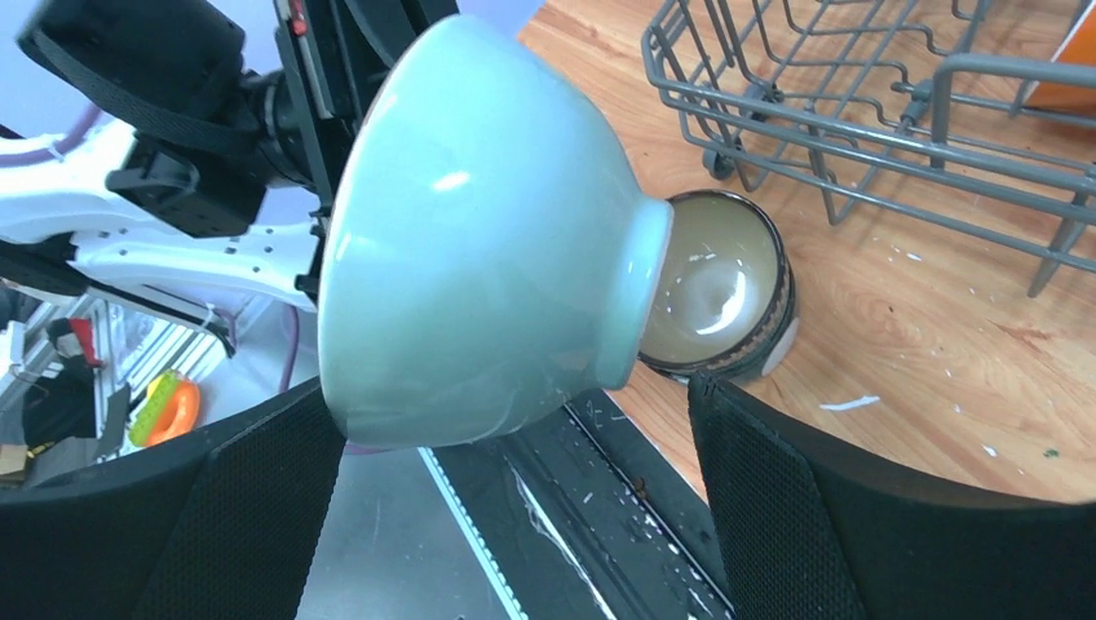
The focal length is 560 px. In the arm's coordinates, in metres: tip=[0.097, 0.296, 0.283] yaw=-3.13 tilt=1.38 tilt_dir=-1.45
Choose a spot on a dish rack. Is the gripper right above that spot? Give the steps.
Dish rack: pixel (789, 83)
Going straight down, the gripper lands at: (749, 507)
Error right in the picture ≈ 0.090 m
Error up in the picture ≈ 0.327 m
Picture right, in the arm's axes = (cos(yaw), sin(yaw)) = (cos(-3.13), sin(-3.13)) = (-1.000, -0.012)
Picture up, in the arm's axes = (-sin(yaw), cos(yaw)) = (0.012, -1.000)
Move = error right × picture right + error up × picture up = 0.090 × (-1.000, -0.012) + 0.327 × (0.012, -1.000) = (-0.086, -0.328) m
Target = tip + move = (0.097, 0.296) + (-0.086, -0.328) = (0.011, -0.032) m
Distance to move = √((-0.086)² + (-0.328)²) = 0.339 m
Lined up (within 0.02 m)? 0.339 ≥ 0.02, so no
